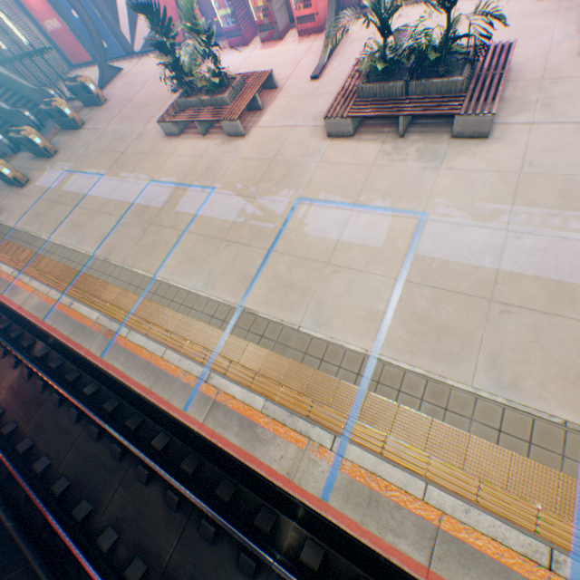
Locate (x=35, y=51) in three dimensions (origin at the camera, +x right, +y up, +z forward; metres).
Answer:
(-13.16, 12.36, 15.01)

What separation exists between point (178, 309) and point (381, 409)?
16.4 feet

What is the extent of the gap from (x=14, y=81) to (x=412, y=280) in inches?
983

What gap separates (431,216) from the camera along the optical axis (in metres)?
6.01

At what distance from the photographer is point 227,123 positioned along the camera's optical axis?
9.47 metres

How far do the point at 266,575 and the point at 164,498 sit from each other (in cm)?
263

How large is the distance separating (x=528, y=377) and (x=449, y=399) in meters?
1.14

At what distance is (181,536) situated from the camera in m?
5.81

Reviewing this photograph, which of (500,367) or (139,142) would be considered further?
(139,142)

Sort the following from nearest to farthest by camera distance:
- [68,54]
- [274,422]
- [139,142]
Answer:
1. [274,422]
2. [139,142]
3. [68,54]

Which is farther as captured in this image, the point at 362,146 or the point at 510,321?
the point at 362,146

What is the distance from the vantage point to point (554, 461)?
3754 mm

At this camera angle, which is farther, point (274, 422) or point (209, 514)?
point (209, 514)

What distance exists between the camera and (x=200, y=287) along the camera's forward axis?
23.3ft

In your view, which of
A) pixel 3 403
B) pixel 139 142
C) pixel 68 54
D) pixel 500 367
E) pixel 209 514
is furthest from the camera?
pixel 68 54

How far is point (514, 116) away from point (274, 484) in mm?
9307

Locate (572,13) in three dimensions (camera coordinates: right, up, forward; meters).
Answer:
(7.35, 7.21, 7.55)

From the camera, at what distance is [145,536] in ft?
19.8

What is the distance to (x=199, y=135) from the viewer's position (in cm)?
1072

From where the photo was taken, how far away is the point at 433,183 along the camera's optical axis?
6.39m

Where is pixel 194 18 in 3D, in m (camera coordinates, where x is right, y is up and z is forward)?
(-2.81, 7.98, 8.53)

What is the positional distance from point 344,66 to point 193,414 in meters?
11.4

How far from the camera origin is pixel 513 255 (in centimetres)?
512
